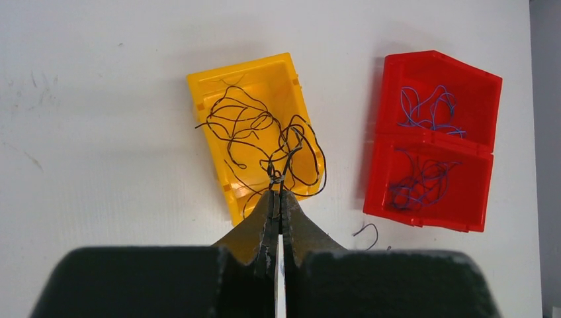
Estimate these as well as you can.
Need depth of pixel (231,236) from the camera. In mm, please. approximately 88mm
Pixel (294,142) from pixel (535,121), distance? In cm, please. approximately 55.2cm
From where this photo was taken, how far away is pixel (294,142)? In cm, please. approximately 36.9cm
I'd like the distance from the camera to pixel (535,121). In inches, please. approximately 23.0in
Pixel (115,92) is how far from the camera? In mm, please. approximately 335mm
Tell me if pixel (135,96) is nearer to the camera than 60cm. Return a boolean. true
